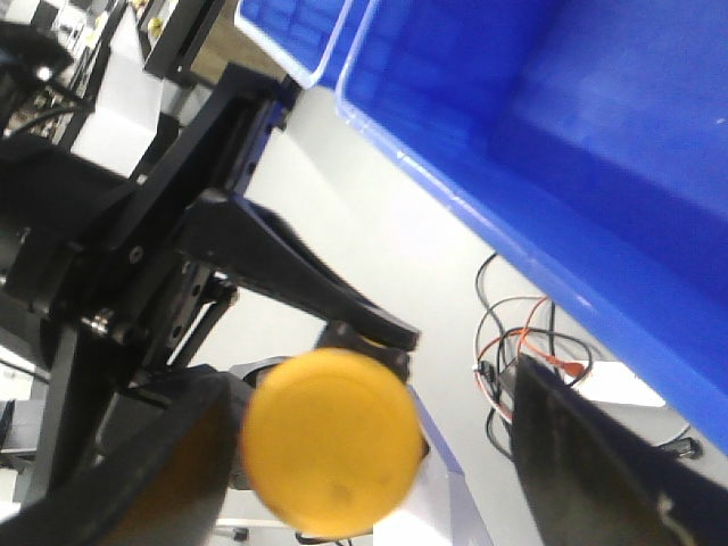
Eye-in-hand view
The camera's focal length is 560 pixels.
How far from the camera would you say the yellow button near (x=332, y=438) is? About 11.2 centimetres.
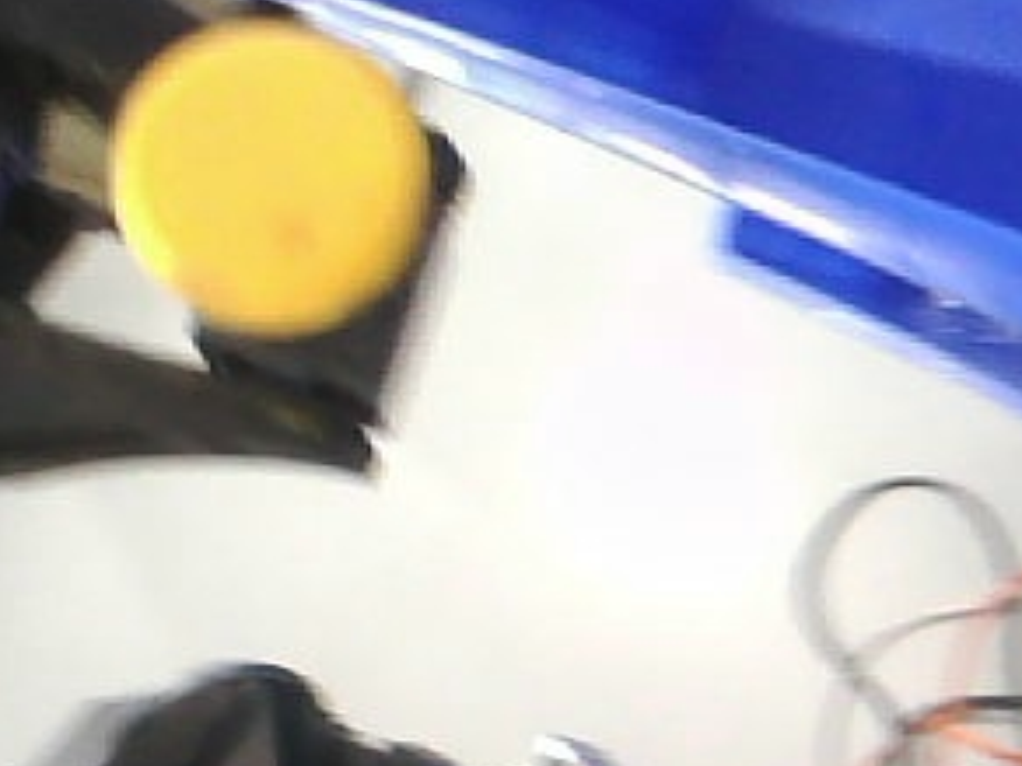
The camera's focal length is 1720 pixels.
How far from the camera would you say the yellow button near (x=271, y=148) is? About 21.0 centimetres.
